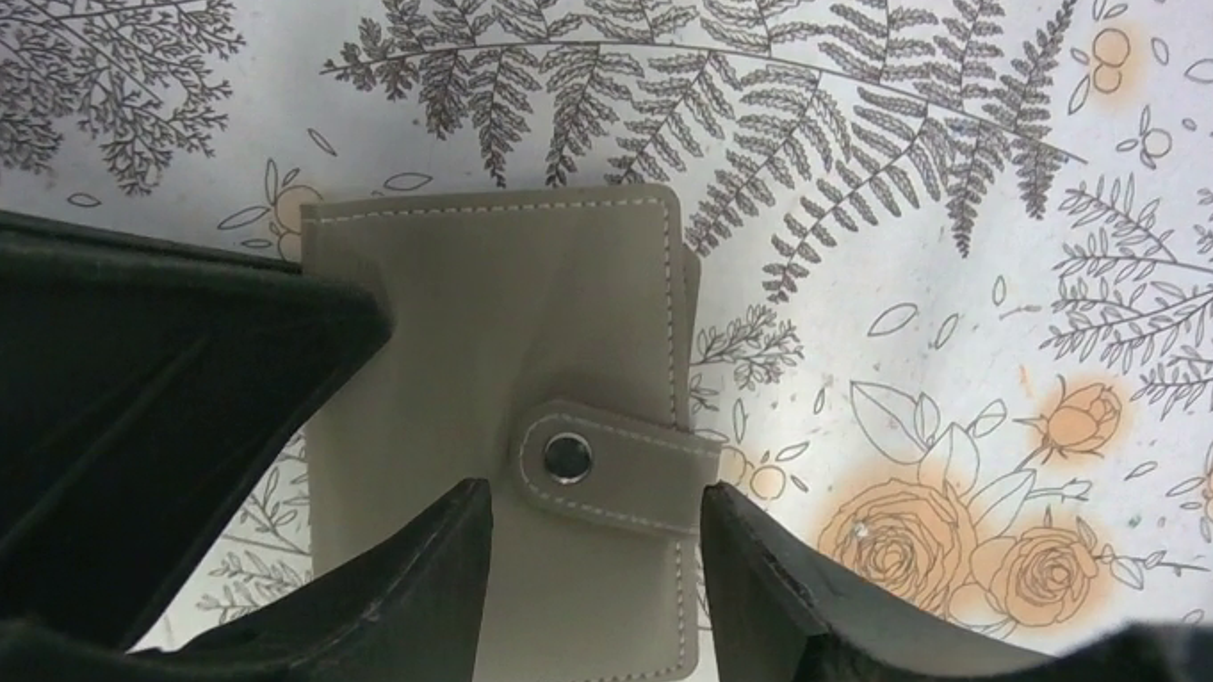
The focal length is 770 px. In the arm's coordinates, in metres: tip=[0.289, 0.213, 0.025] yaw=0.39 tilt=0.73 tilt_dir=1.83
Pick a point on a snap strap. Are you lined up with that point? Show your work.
Snap strap: at (610, 469)
Where the gripper would land if it went straight down: (592, 495)
Gap right in the picture ≈ 0.003 m
Gap up in the picture ≈ 0.005 m
Picture right, in the arm's axes = (cos(yaw), sin(yaw)) = (cos(0.39), sin(0.39)) = (0.925, 0.380)
Picture up, in the arm's axes = (-sin(yaw), cos(yaw)) = (-0.380, 0.925)
Move = gap right × picture right + gap up × picture up = 0.003 × (0.925, 0.380) + 0.005 × (-0.380, 0.925) = (0.001, 0.006) m
New position = tip + move = (0.289, 0.213) + (0.001, 0.006) = (0.290, 0.219) m
Length of the move = √(0.001² + 0.006²) = 0.006 m
Lined up (within 0.02 m)? 0.006 < 0.02, so yes
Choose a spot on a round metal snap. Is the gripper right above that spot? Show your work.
Round metal snap: at (567, 449)
Where the gripper would land if it went straight down: (592, 495)
Gap right in the picture ≈ -0.005 m
Gap up in the picture ≈ 0.010 m
Picture right, in the arm's axes = (cos(yaw), sin(yaw)) = (cos(0.39), sin(0.39)) = (0.925, 0.380)
Picture up, in the arm's axes = (-sin(yaw), cos(yaw)) = (-0.380, 0.925)
Move = gap right × picture right + gap up × picture up = -0.005 × (0.925, 0.380) + 0.010 × (-0.380, 0.925) = (-0.008, 0.007) m
New position = tip + move = (0.289, 0.213) + (-0.008, 0.007) = (0.281, 0.220) m
Length of the move = √((-0.008)² + 0.007²) = 0.011 m
Lined up (within 0.02 m)? 0.011 < 0.02, so yes
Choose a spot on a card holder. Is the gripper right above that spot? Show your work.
Card holder: at (521, 389)
Where the gripper would land if it went straight down: (592, 495)
Gap right in the picture ≈ -0.014 m
Gap up in the picture ≈ 0.021 m
Picture right, in the arm's axes = (cos(yaw), sin(yaw)) = (cos(0.39), sin(0.39)) = (0.925, 0.380)
Picture up, in the arm's axes = (-sin(yaw), cos(yaw)) = (-0.380, 0.925)
Move = gap right × picture right + gap up × picture up = -0.014 × (0.925, 0.380) + 0.021 × (-0.380, 0.925) = (-0.021, 0.014) m
New position = tip + move = (0.289, 0.213) + (-0.021, 0.014) = (0.268, 0.227) m
Length of the move = √((-0.021)² + 0.014²) = 0.025 m
Lined up (within 0.02 m)? 0.025 ≥ 0.02, so no
